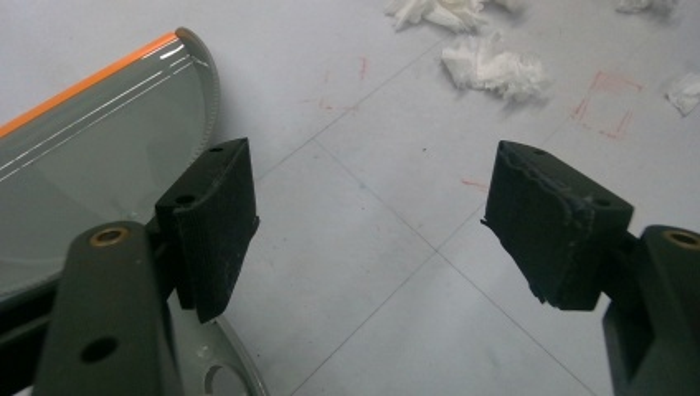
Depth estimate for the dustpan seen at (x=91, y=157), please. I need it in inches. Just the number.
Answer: 8.3
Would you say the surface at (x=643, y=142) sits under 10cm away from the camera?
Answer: no
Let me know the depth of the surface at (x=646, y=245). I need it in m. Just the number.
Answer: 0.068
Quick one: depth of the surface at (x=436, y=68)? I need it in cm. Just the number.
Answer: 22.4
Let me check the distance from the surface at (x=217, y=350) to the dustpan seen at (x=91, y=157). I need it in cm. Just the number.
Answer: 14.2
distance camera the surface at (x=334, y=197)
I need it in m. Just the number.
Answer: 0.189
